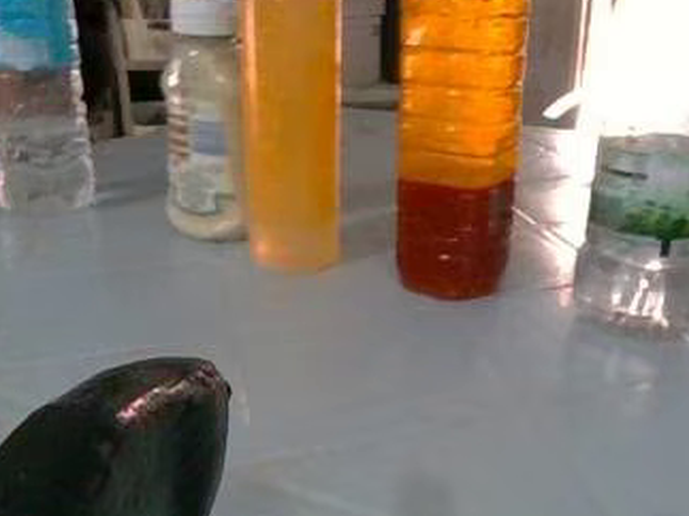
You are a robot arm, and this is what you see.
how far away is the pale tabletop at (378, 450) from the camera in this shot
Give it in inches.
12 in from the camera.
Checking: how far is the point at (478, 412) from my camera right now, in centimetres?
That's 32 cm.
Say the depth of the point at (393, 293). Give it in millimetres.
I'd say 452 mm.
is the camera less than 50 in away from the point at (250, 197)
Yep.
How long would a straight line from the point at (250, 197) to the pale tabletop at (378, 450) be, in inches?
The distance is about 9 in.
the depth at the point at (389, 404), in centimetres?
Around 33 cm.
